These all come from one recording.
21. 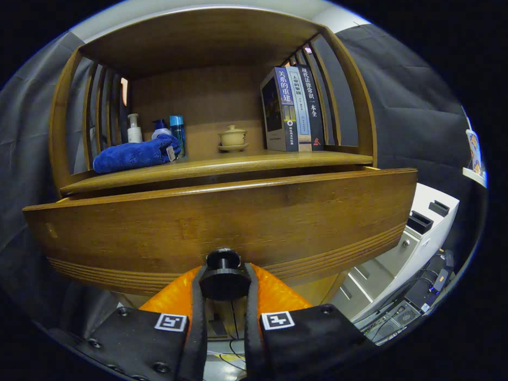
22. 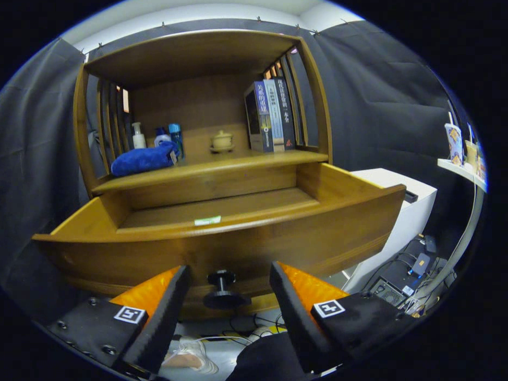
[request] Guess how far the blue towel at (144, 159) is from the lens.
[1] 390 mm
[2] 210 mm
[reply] 1
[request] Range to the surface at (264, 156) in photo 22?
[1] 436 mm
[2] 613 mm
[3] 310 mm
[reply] 1
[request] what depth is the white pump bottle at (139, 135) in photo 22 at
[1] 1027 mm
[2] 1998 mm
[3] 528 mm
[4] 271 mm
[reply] 3
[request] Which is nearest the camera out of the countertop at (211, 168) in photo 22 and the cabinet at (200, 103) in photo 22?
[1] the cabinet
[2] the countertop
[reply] 2
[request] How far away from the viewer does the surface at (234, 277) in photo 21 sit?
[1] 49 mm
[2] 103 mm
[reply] 2
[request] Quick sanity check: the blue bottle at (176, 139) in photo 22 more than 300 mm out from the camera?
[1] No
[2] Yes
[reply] 2
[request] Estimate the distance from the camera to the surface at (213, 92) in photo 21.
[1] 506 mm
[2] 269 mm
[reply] 1
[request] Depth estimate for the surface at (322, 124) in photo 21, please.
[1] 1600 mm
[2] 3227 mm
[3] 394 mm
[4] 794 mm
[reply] 3
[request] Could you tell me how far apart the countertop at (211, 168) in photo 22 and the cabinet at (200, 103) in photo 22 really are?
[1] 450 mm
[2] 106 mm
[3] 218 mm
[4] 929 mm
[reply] 1
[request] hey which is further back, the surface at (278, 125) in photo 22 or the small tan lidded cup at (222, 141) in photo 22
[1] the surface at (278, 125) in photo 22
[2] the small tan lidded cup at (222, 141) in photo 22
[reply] 2
